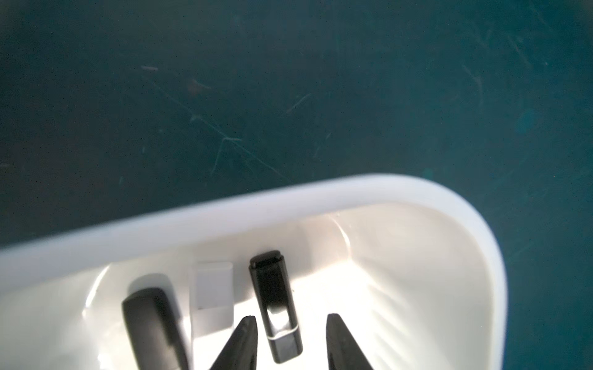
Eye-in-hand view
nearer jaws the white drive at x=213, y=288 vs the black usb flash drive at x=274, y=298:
black usb flash drive
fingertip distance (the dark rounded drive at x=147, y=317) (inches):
2.5
